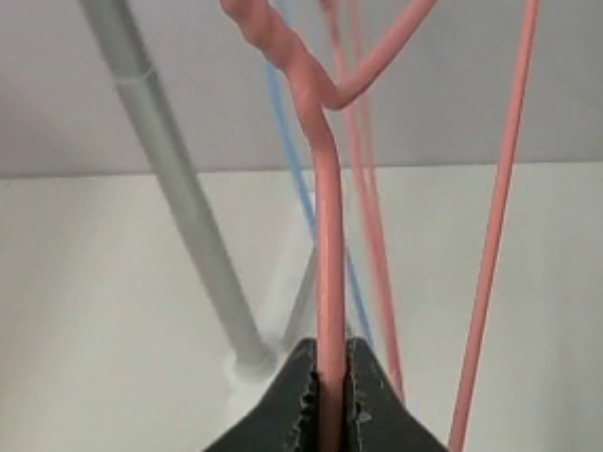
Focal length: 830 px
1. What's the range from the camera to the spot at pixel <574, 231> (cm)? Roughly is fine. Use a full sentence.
The spot at pixel <574, 231> has a depth from the camera of 72 centimeters.
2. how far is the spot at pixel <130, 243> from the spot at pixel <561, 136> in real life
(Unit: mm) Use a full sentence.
The spot at pixel <561, 136> and the spot at pixel <130, 243> are 434 millimeters apart.
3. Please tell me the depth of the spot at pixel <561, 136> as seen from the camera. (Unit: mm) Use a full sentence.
The spot at pixel <561, 136> has a depth from the camera of 738 millimeters.
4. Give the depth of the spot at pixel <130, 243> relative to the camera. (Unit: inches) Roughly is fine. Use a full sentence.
In this image, the depth of the spot at pixel <130, 243> is roughly 33 inches.
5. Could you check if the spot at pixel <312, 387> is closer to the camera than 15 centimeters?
yes
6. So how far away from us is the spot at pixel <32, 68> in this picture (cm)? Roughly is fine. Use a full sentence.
Seen from the camera, the spot at pixel <32, 68> lies at a depth of 80 centimeters.
